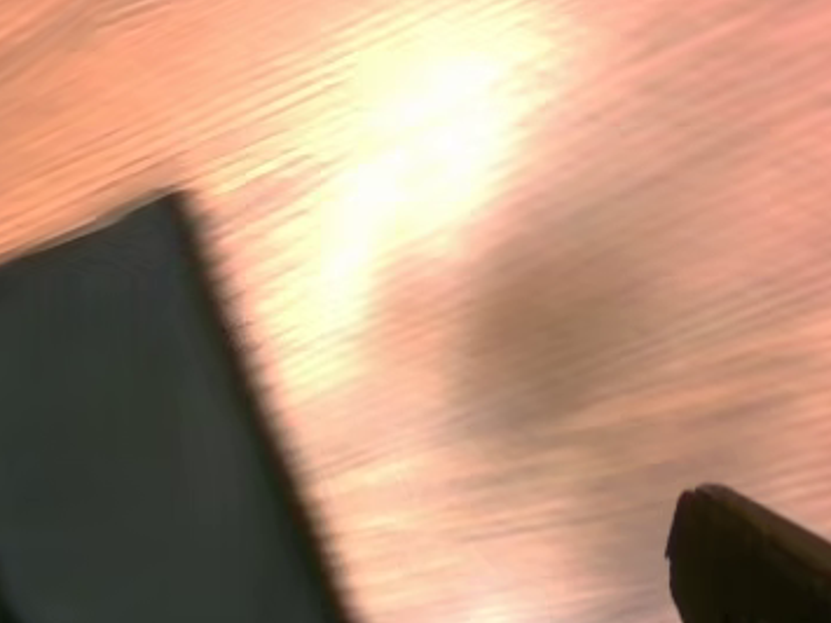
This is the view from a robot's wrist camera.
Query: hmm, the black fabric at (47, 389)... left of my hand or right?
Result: left
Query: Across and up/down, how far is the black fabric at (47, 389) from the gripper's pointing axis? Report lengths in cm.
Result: left 11.6, down 12.1
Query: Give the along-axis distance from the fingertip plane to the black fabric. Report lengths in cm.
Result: 19.8
